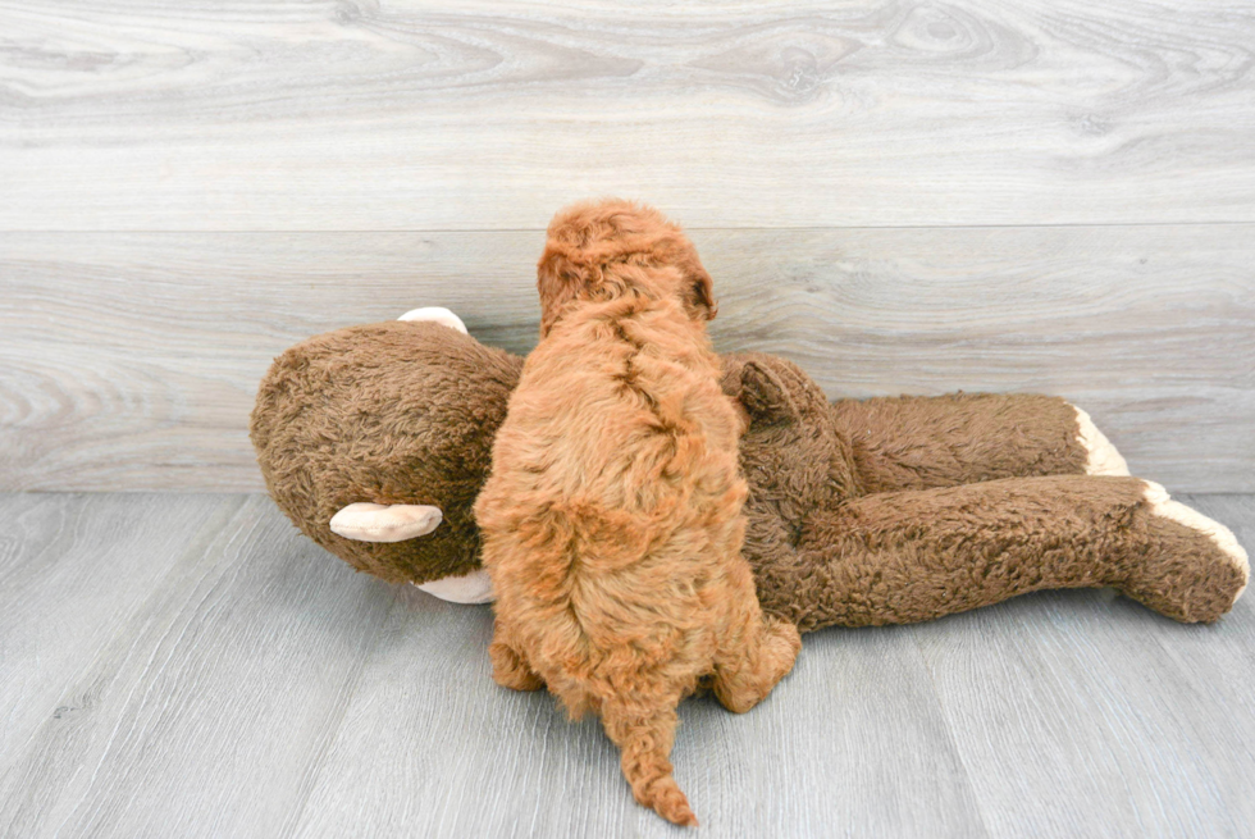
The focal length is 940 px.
Q1. Which is closer: the mini goldendoodle puppy at pixel (624, 498), the brown plush teddy bear at pixel (804, 470)?
A1. The mini goldendoodle puppy

Q2. is the camera less than 1m away from the point at (188, 350)
Reply YES or NO.
A2. YES

Q3. Checking: how far is the brown plush teddy bear at pixel (804, 470) from the mini goldendoodle puppy at pixel (624, 498)? Round it.
A3. 0.19m

Q4. How far off is the point at (544, 87) from whoever took this picture? Round it.
A4. 0.68m

Q5. How far off is the point at (651, 413) from whoever took this picture? Round it.
A5. 0.52m

